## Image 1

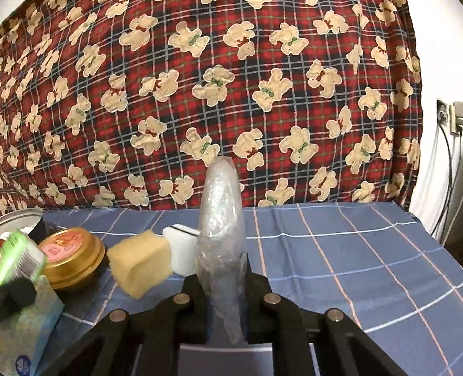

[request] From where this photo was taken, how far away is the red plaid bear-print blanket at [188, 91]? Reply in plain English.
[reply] I'd estimate 13.1 inches.
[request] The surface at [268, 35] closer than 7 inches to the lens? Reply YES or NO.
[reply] NO
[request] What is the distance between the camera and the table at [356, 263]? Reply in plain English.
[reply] It's roughly 9.3 inches from the lens.
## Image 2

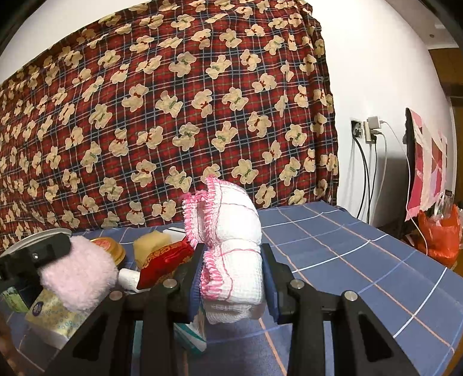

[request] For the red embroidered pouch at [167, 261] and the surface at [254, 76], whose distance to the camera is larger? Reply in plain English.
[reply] The surface at [254, 76] is the more distant one.
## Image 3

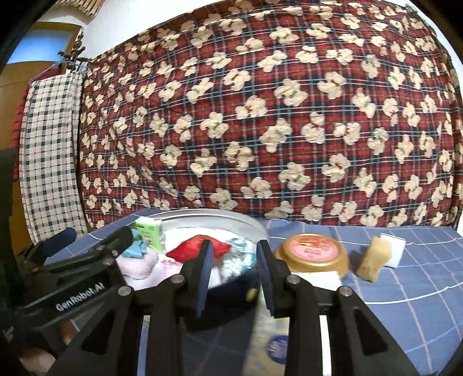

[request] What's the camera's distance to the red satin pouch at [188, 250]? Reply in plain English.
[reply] I'd say 8.6 inches.
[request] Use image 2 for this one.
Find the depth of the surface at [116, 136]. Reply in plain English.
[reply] 16.1 inches or so.
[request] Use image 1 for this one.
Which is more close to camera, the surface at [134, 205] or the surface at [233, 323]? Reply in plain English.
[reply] The surface at [233, 323] is in front.
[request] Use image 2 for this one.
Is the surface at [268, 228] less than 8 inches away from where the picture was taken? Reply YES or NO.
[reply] NO
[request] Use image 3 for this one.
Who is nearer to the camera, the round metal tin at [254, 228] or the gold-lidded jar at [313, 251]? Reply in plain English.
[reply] Going with the gold-lidded jar.
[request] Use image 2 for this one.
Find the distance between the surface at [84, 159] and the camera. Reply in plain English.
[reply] Maybe 15.4 inches.
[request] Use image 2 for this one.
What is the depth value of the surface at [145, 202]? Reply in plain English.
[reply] Estimated at 18.9 inches.
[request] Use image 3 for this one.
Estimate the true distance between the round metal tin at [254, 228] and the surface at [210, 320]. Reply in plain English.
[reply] I'd say 7.6 inches.
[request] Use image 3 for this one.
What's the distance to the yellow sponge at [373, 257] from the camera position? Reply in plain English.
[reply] The yellow sponge at [373, 257] sits about 7.8 inches away.
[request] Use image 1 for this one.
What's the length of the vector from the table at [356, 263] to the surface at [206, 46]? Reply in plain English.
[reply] Just about 16.5 inches.
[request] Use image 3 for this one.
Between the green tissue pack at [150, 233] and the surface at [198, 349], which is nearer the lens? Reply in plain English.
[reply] The surface at [198, 349] is nearer.
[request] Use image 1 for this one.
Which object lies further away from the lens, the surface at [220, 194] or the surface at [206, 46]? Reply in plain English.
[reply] The surface at [206, 46] lies farther out.
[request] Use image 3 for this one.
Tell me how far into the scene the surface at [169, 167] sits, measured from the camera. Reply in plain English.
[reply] I'd say 20.0 inches.
